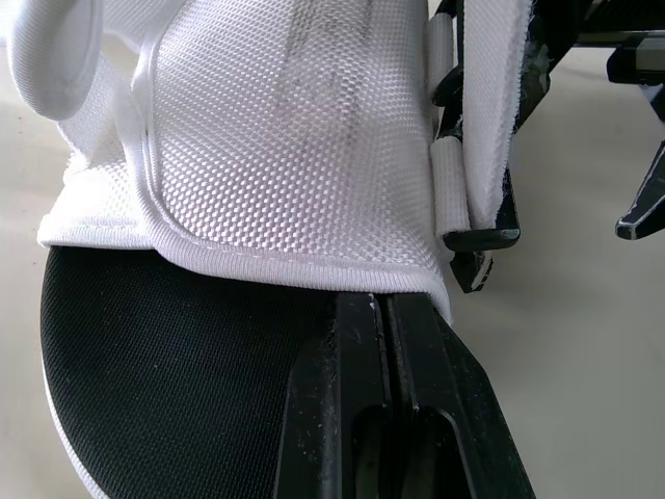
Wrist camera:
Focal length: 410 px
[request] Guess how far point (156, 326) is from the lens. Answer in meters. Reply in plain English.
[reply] Point (156, 326) lies at roughly 0.093 meters from the camera.
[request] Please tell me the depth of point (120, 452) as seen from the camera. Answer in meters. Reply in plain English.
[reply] Relative to the camera, point (120, 452) sits at a depth of 0.076 meters.
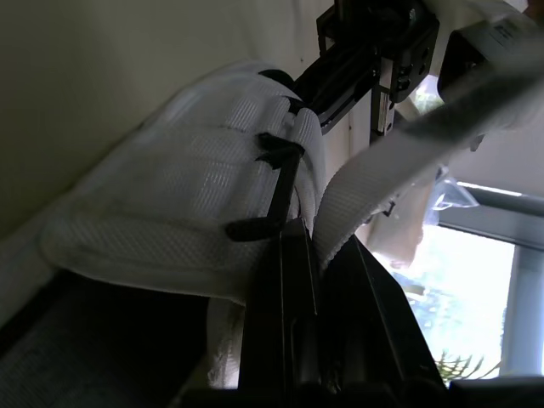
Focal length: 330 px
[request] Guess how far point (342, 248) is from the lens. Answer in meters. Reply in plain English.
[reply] Point (342, 248) lies at roughly 0.075 meters from the camera.
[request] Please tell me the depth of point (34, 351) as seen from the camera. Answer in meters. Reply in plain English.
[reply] Relative to the camera, point (34, 351) sits at a depth of 0.092 meters.
